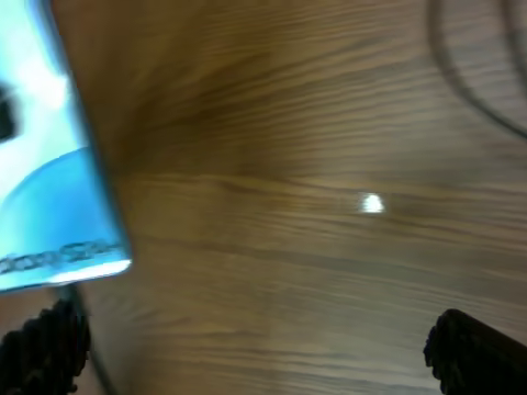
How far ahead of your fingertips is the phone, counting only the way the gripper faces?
2.4 inches
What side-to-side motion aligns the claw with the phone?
4.1 inches to the left
